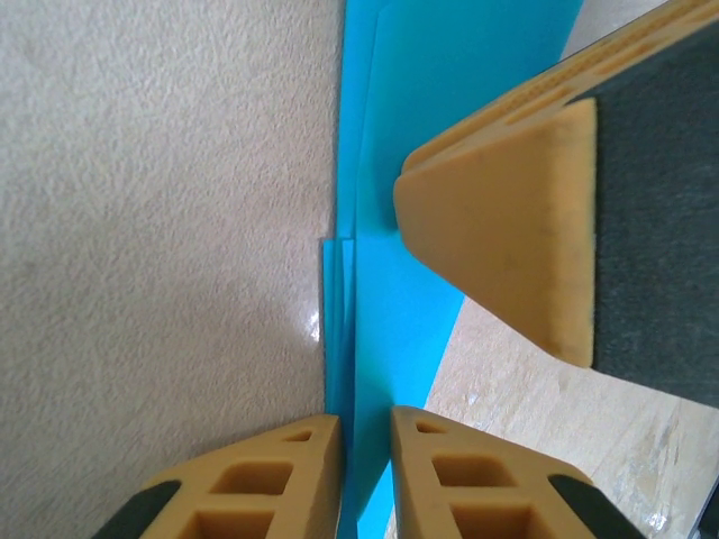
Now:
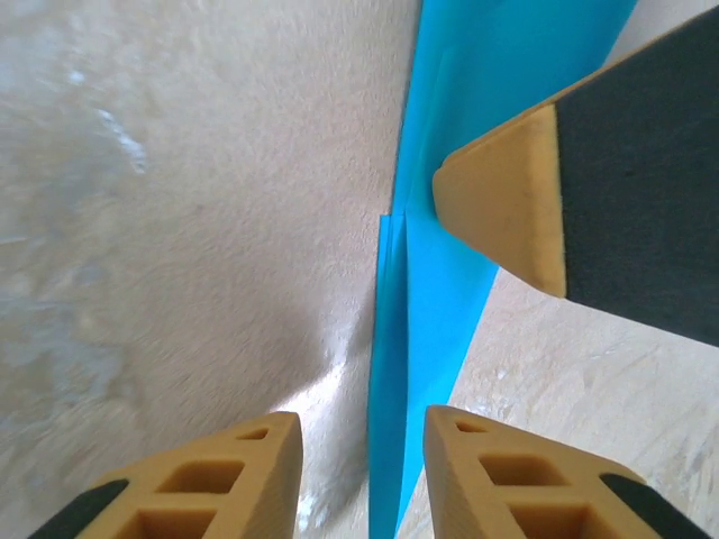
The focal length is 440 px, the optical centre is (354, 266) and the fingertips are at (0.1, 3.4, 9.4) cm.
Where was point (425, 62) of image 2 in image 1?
[359, 30]
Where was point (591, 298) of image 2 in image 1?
[627, 369]
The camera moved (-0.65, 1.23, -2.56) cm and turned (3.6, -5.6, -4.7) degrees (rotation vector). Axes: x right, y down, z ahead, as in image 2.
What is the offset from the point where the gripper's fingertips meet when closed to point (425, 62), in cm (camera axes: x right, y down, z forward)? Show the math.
Same point in image 1: (359, 30)
Lens distortion: small
Without the rotation = (359, 30) rotated by (-3.6, 5.6, 4.7) degrees = (419, 66)
Parallax in x = 419 − 425 = -6 px, too small to triangulate
Depth by eye ≈ 10.7 cm
Right of the camera = (x − centre x) × depth ÷ focal length = (425 − 354) × 10.7 ÷ 440 = 1.7 cm
Down from the camera = (y − centre y) × depth ÷ focal length = (62 − 266) × 10.7 ÷ 440 = -5.0 cm
Offset = (right, down, depth) − fingertips = (1.7, -5.0, 10.7) − (0.1, 3.4, 9.4) = (1.6, -8.4, 1.3) cm
Between the fingers? no
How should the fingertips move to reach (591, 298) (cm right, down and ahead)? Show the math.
Same point in image 1: (627, 369)
Lens distortion: small
Without the rotation = (627, 369) rotated by (-3.6, 5.6, 4.7) degrees = (685, 433)
Parallax in y = 433 − 298 = 135 px
Pixels from centre = 433 − 266 = 167 px
Depth = (focal length × move down − pixels from centre × move ahead) ÷ parallax = (440 × 1.23 − 167 × (-2.56)) ÷ 135 = (541.2 − (-427.52)) ÷ 135 = 968.72 ÷ 135 = 7.2 cm
Right of the camera = (x − centre x) × depth ÷ focal length = (591 − 354) × 7.2 ÷ 440 = 3.9 cm
Down from the camera = (y − centre y) × depth ÷ focal length = (298 − 266) × 7.2 ÷ 440 = 0.5 cm
Offset = (right, down, depth) − fingertips = (3.9, 0.5, 7.2) − (0.1, 3.4, 9.4) = (3.8, -2.9, -2.2) cm
Between the fingers? no
